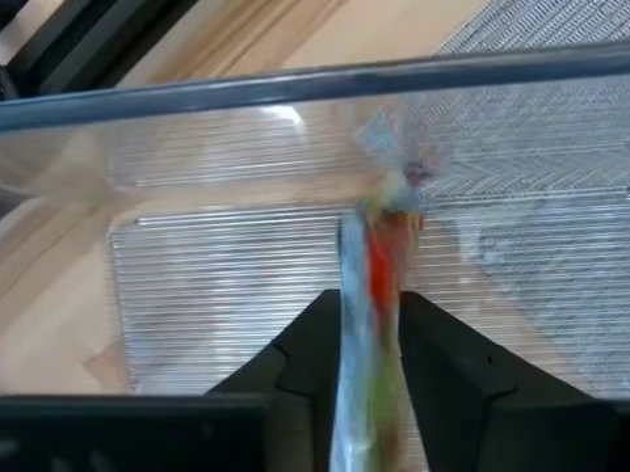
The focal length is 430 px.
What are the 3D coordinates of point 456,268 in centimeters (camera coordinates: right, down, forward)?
(4.9, 1.1, 14.4)

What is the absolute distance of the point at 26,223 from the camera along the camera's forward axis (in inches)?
6.82

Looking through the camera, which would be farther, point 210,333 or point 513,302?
point 210,333

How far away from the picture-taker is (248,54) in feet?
0.508

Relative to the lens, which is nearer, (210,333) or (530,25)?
(530,25)

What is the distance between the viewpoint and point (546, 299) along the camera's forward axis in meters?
0.140

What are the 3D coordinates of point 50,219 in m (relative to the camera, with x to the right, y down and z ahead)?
(-0.104, -0.006, 0.172)

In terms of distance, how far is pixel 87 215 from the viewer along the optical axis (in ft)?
0.557

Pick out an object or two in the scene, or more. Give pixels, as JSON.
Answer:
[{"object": "orange-green granola bar", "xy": [377, 249]}]

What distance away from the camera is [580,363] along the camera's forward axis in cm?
14.0

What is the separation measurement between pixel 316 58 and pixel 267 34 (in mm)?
20

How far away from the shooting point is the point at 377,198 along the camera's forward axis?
0.148m

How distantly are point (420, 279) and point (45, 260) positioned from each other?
147 mm

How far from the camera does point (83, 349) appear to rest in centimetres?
17.5

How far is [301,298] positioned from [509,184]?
84mm

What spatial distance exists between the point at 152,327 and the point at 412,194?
0.368 ft

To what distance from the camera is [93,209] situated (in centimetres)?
16.9
